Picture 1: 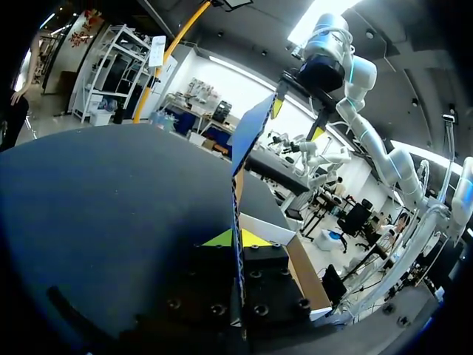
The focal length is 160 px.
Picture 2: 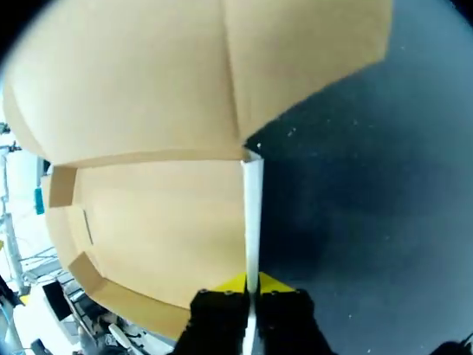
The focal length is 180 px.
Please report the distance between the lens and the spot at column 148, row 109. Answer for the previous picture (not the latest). Looks like 3.57m.
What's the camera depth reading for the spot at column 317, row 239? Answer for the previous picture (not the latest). Estimated at 2.17m.
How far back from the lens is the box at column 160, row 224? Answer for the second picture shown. Maybe 0.13m.
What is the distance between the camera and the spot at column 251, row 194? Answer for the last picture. That's 0.07m.
